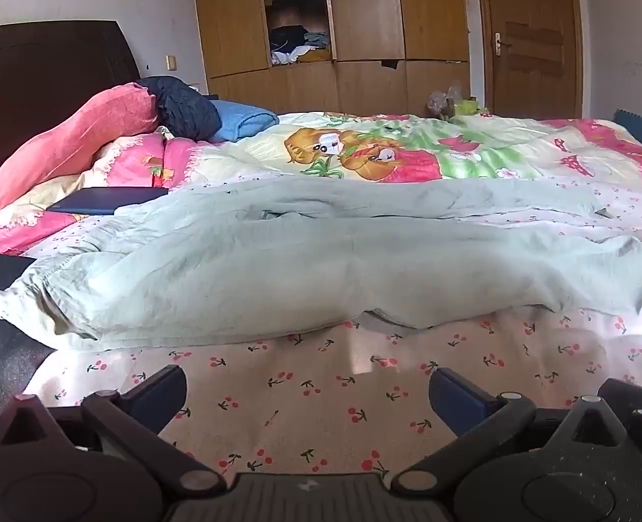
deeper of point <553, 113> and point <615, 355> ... Point <553, 113>.
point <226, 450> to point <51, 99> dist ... 118.8 centimetres.
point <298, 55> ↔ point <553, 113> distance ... 207.0 centimetres.
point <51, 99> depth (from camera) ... 84.3 centimetres.
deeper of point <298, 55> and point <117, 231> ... Point <298, 55>.
